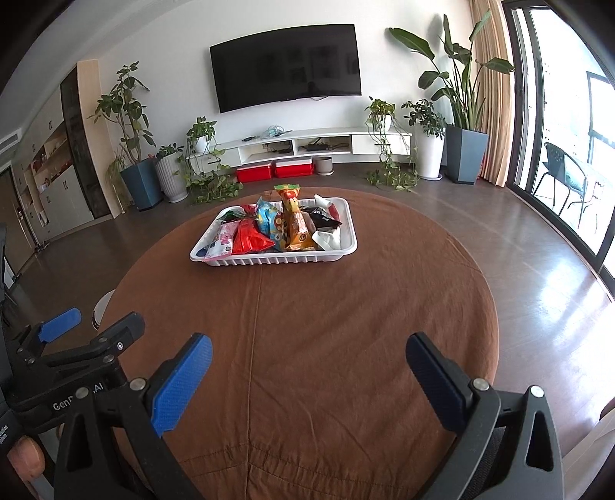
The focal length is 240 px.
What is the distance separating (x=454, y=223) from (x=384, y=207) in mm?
1157

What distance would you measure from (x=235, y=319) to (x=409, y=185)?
192.1cm

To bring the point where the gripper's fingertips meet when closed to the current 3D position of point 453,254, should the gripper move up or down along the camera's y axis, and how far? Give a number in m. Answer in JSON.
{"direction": "up", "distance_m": 0.058}

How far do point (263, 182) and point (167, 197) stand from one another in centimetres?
111.2

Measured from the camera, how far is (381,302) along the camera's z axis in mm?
288

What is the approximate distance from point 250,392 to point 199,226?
16.94 inches

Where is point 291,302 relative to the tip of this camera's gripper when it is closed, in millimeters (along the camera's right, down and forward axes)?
(-23, 9, 176)

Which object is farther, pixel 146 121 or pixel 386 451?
pixel 146 121

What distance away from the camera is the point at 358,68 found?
157.6cm

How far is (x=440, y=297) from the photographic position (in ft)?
0.914

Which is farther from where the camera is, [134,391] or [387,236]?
[387,236]

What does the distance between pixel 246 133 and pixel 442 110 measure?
6.599 ft

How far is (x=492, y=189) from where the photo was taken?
1.756 meters

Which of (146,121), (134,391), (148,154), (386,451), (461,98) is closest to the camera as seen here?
(134,391)

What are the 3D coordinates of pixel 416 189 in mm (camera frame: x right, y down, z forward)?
(896, -640, 1736)

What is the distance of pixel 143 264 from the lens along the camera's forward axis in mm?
423

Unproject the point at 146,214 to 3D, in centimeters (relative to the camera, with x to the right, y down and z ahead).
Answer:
(-177.1, -58.0, 209.5)

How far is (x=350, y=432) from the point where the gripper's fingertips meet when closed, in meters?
0.124

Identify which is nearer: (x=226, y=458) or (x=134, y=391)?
(x=134, y=391)

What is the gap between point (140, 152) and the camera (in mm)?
1897

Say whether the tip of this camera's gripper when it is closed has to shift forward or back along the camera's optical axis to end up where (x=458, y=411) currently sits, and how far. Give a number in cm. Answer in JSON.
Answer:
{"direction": "back", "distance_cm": 7.3}

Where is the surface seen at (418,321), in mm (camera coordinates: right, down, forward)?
(132, 65, 257)

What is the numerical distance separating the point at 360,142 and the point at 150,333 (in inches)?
79.13

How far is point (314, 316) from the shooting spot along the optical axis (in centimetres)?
28.3

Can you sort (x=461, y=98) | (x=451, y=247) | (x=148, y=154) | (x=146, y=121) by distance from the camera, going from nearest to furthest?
(x=451, y=247), (x=461, y=98), (x=146, y=121), (x=148, y=154)

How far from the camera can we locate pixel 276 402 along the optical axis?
200 mm

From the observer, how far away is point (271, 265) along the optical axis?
0.367 metres
